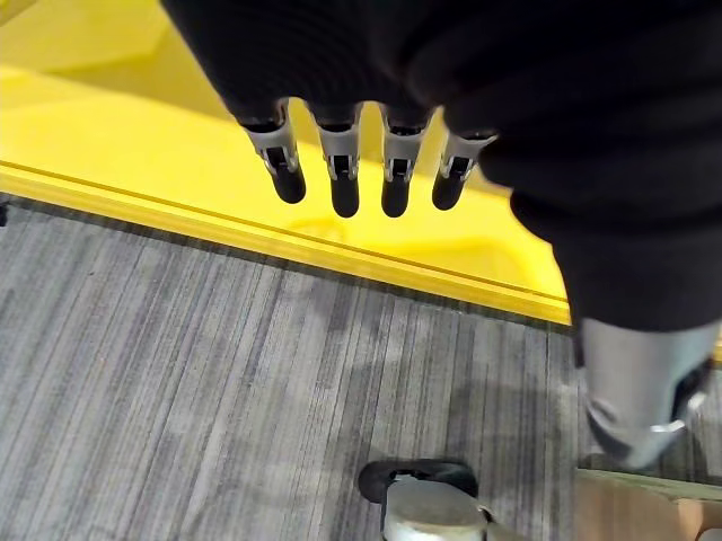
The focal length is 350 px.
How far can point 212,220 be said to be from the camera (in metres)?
0.40

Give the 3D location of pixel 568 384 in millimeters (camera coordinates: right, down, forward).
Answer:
(351, 166, 623)

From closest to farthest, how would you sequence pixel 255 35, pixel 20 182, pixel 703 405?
pixel 255 35
pixel 20 182
pixel 703 405

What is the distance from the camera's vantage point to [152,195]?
0.39 metres

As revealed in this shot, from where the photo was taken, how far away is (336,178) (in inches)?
5.99

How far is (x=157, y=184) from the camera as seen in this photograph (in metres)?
0.40

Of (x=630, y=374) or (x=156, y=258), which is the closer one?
(x=630, y=374)

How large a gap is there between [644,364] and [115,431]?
2.068 feet

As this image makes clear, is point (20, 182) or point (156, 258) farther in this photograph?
point (156, 258)

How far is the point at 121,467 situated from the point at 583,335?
2.035ft

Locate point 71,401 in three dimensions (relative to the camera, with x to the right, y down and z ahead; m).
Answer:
(-0.427, 0.160, 0.509)

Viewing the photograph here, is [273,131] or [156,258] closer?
[273,131]

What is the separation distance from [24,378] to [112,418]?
0.14m

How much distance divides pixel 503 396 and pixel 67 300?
2.345 ft

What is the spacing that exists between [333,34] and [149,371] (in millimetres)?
598

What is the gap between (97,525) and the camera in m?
0.47

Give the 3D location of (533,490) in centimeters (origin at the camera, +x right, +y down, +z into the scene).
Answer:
(26.5, 32.3, 57.0)

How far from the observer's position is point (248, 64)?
0.226ft

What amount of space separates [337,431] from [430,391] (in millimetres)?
163

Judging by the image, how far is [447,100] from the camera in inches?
2.41

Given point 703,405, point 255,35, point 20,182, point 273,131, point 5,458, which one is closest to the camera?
point 255,35

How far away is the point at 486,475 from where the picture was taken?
22.32 inches

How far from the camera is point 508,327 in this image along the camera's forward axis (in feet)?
2.09
